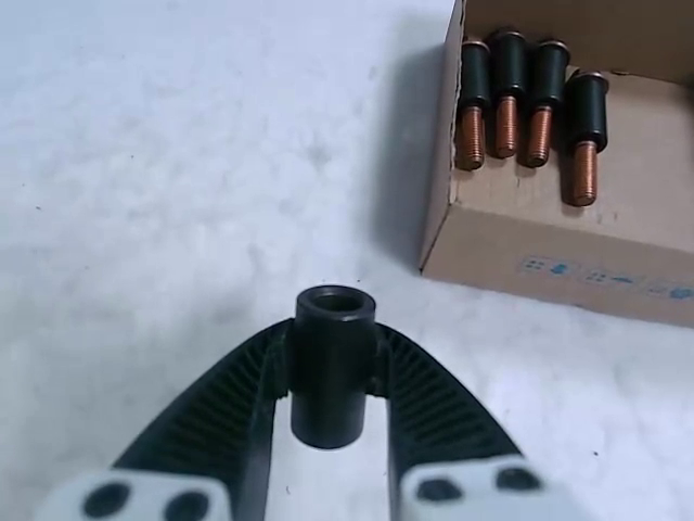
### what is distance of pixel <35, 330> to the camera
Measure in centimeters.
18.7 cm

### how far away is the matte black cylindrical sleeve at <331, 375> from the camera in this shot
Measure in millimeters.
119 mm

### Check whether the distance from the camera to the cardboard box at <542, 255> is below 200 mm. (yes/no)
yes

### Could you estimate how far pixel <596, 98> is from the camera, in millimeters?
221 mm

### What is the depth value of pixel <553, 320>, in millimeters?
195 mm

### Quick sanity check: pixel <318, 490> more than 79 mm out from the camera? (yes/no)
yes

